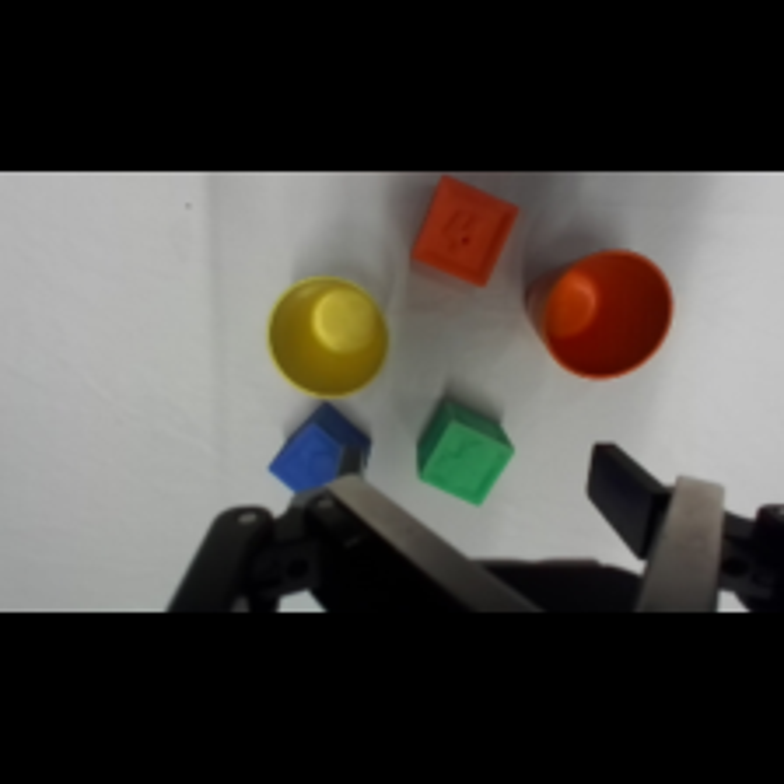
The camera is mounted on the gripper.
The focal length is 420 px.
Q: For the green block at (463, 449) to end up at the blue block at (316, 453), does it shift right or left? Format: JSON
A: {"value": "left"}
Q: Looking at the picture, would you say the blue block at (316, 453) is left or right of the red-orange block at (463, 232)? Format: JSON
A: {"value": "left"}
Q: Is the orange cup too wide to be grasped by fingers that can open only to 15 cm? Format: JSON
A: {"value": false}
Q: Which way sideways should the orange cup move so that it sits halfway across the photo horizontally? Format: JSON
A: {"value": "left"}
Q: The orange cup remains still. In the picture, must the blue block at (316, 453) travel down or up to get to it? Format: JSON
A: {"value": "up"}
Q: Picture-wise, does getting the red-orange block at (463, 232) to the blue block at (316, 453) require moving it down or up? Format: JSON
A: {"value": "down"}
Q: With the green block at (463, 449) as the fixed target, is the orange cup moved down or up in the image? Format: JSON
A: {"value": "down"}
